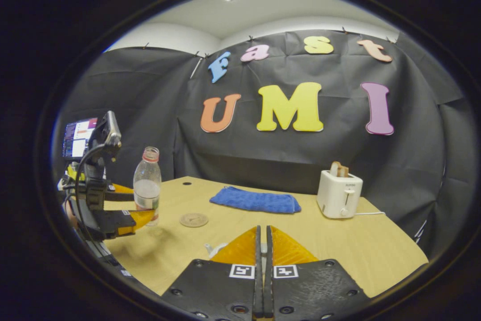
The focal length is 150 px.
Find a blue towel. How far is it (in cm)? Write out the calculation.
Location: (253, 200)
Endpoints: (215, 195), (300, 207)
Span in pixels = sqrt((300 - 215)^2 + (207 - 195)^2) = 86 px
Actual span ≈ 35.8 cm
Depth = focal length * actual span / span in pixels = 150 * 35.8 / 86 = 62.4 cm
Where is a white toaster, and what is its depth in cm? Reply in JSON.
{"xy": [337, 194], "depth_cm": 44.4}
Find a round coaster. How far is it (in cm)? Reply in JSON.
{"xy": [193, 219], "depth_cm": 40.5}
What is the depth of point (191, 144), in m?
1.11
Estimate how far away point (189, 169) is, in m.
1.17
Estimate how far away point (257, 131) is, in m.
0.84
